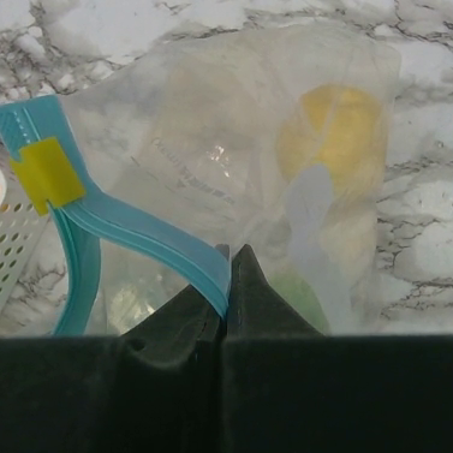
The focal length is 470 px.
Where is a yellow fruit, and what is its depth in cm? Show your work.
Pixel: (337, 129)
Edges: (279, 133), (385, 147)
Size in the image = √((385 − 279)² + (147 − 133)²) = 107 px
Physical size ≈ 8.6 cm
Depth = focal length × physical size / size in the image = 470 × 8.6 / 107 = 37.8 cm
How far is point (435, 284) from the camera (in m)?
0.362
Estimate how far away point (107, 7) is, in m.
0.437
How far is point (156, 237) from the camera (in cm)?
11.5
